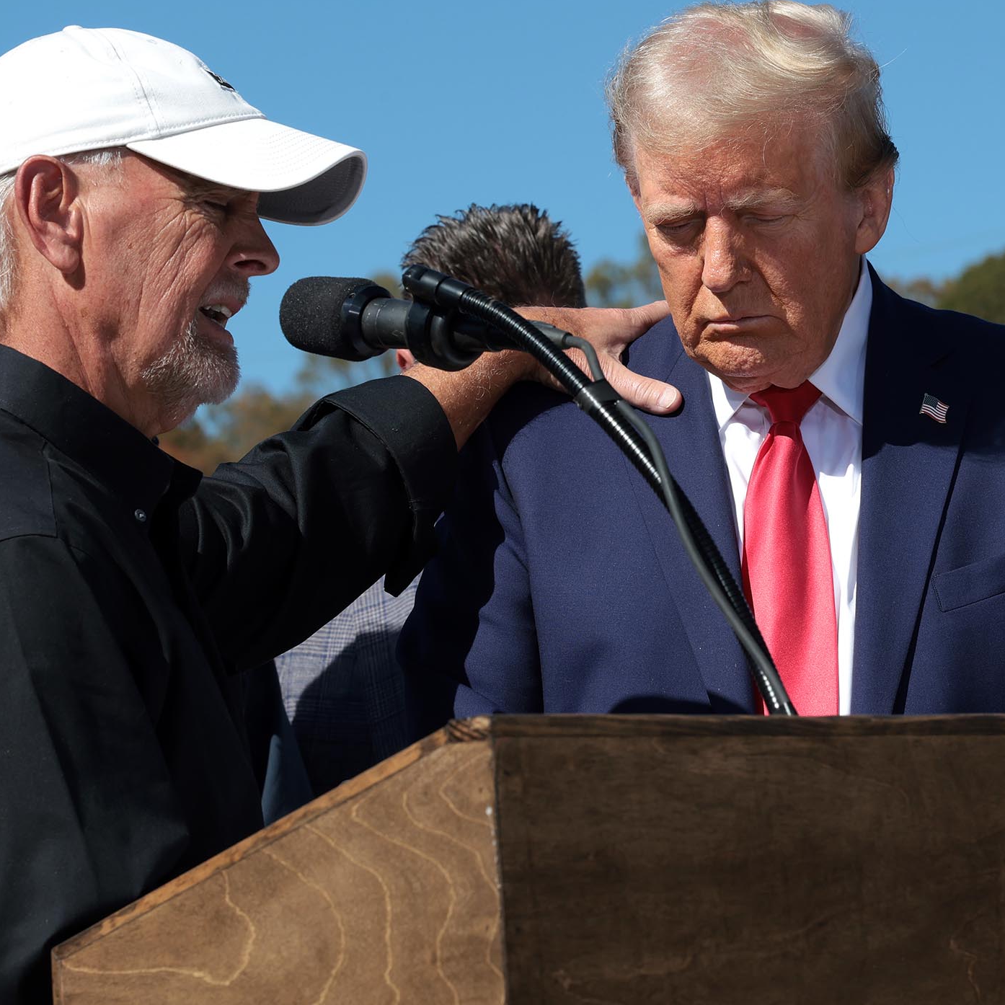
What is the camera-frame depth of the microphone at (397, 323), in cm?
217.8
